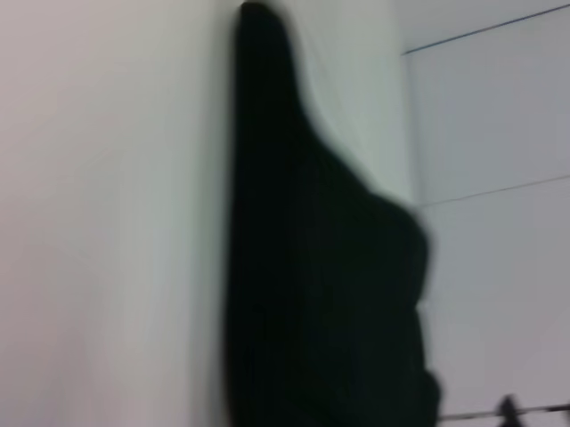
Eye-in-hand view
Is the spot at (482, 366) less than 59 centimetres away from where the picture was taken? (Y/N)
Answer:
N.
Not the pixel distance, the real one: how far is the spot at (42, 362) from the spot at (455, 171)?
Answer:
Approximately 99.4 centimetres.
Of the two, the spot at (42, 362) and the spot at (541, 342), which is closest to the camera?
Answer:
Going with the spot at (42, 362).
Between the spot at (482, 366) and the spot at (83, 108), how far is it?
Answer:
Just about 84.3 centimetres.
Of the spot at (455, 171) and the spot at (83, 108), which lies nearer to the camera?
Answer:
It's the spot at (83, 108).
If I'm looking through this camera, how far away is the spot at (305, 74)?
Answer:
42.1 centimetres from the camera.
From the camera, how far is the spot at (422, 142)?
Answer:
It's roughly 110.5 centimetres from the lens.
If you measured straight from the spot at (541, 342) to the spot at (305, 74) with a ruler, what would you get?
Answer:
About 65.4 centimetres apart.
